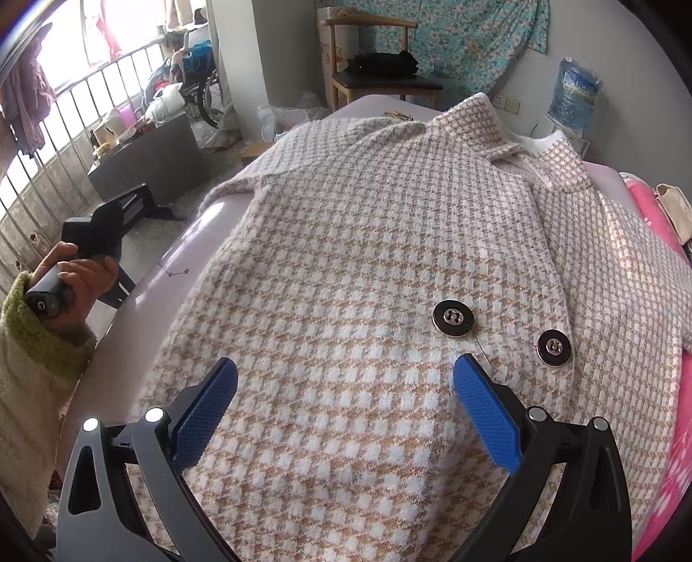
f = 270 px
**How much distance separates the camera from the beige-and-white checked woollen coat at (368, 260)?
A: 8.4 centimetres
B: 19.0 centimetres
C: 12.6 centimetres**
B

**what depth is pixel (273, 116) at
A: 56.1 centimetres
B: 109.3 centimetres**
B

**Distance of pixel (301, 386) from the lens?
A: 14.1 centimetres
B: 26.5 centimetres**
A

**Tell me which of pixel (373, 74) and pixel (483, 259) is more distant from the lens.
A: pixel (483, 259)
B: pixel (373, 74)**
B

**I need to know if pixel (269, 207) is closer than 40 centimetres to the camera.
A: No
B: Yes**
B

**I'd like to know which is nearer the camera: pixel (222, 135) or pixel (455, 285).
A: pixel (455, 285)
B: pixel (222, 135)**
A

